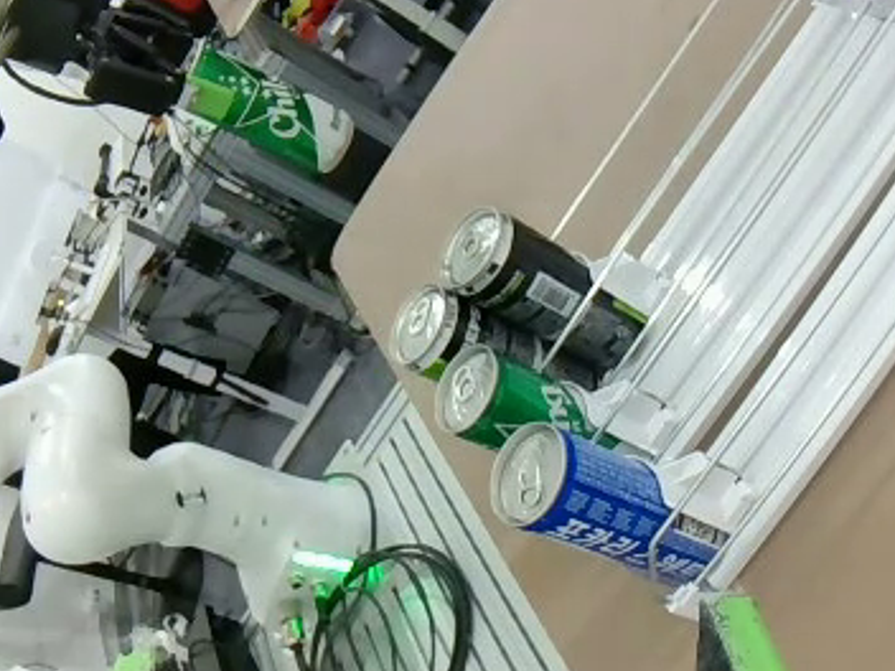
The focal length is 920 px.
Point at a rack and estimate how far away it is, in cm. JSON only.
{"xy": [865, 141], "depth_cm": 51.7}
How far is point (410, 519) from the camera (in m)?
1.006
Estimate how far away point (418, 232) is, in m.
0.930
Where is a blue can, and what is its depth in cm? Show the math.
Position in the image: (565, 489)
Opposite edges: (591, 550), (627, 455)
Apparent size = √((627 − 591)² + (550 − 455)²) = 102 px
Real size ≈ 5.0 cm
Depth = focal length × real size / apparent size = 920 × 5.0 / 102 = 45.1 cm
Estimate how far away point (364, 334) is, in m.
2.893
